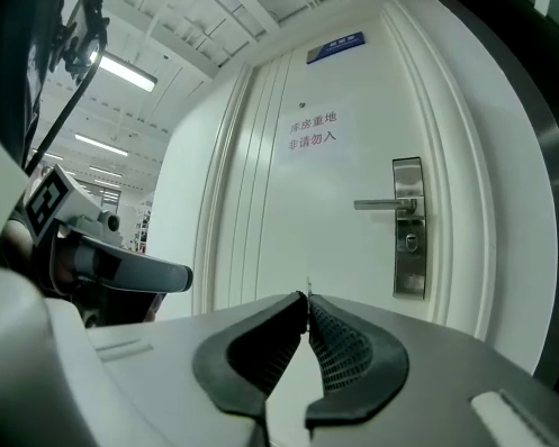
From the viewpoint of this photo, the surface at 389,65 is 36 centimeters away.
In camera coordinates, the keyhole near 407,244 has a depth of 30 centimeters.
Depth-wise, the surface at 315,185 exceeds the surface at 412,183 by 18 centimeters.
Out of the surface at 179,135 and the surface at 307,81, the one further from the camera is the surface at 179,135.
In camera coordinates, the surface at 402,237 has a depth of 31 centimeters.
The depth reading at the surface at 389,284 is 32 centimeters.
